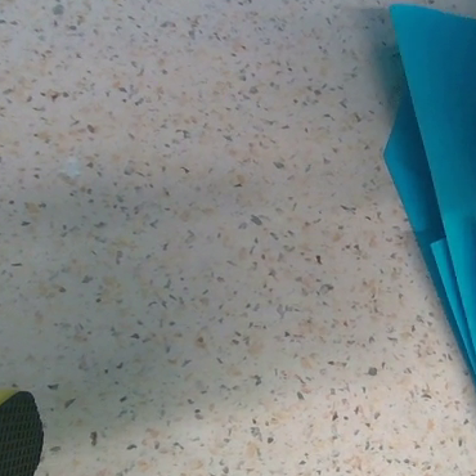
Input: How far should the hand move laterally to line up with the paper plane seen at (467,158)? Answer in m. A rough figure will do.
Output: right by 0.09 m
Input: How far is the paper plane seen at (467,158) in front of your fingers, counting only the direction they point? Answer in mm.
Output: 151 mm
